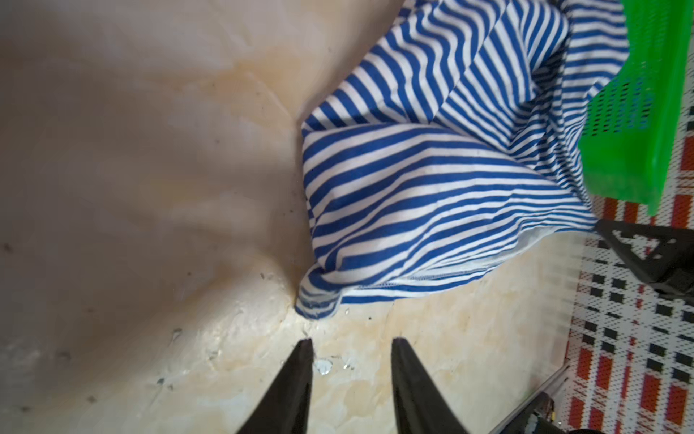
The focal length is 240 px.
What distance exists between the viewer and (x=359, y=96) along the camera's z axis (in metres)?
0.125

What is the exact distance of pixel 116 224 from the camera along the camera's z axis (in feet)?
0.287

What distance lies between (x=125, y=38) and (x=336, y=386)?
191mm

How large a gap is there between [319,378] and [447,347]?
5.85 inches

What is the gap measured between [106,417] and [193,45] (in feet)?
0.448

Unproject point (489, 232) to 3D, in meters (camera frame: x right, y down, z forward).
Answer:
(0.101, 0.012, 0.178)

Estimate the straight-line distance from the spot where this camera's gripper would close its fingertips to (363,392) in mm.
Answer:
107

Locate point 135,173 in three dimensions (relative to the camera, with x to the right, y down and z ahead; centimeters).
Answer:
(-7.9, -1.4, 8.9)

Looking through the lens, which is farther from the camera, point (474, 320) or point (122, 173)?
point (474, 320)

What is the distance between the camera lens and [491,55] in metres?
0.157

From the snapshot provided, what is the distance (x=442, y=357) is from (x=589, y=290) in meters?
0.627

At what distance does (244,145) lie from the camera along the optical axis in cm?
11.0

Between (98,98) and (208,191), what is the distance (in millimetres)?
43

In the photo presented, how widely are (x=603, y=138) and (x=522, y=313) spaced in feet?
0.878

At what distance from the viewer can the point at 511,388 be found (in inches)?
14.65

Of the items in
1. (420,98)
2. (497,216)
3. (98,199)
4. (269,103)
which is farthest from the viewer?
(497,216)

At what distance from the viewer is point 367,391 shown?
0.178 meters

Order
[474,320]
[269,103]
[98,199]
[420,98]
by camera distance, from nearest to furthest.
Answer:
[98,199], [269,103], [420,98], [474,320]

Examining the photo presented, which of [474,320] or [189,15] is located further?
[474,320]

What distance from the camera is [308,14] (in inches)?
4.72

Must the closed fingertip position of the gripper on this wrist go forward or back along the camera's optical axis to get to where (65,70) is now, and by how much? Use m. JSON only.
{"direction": "back", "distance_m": 0.017}

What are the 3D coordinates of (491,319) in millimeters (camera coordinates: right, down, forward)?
(173, 121, 300)

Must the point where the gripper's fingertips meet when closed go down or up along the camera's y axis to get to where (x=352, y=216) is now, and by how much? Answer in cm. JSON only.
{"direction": "up", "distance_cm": 5.0}

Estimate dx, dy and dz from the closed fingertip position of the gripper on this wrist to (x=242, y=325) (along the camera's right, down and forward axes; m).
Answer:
(-0.052, 0.000, 0.024)

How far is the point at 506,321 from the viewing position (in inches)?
12.95

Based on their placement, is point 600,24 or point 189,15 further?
point 600,24

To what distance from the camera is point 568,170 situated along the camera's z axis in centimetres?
23.1
